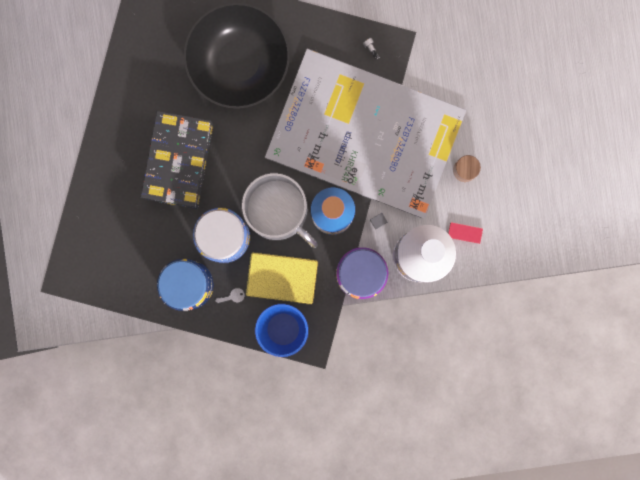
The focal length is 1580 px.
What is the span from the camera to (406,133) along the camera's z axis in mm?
2287

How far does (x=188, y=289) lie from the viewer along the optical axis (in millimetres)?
2182

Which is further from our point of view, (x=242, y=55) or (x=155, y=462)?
(x=155, y=462)

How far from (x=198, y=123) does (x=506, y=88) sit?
1.482 feet

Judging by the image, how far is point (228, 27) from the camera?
2.30 m

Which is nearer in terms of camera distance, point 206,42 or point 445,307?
point 206,42

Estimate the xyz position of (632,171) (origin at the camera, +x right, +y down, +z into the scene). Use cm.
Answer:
(45.4, -10.0, 230.3)

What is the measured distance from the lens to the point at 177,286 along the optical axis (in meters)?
2.18

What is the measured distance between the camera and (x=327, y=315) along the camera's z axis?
2.30 meters

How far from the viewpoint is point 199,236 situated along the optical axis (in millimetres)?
2183

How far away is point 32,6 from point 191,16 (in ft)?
0.76

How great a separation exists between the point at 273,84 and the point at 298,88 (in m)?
0.04

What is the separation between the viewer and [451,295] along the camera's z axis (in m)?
2.94

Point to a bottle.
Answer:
(424,254)

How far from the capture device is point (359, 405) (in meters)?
2.94

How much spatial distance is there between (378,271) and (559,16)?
48.6cm

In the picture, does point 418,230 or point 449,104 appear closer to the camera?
point 418,230

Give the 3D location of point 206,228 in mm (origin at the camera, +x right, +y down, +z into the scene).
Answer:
(-156, -16, 2183)
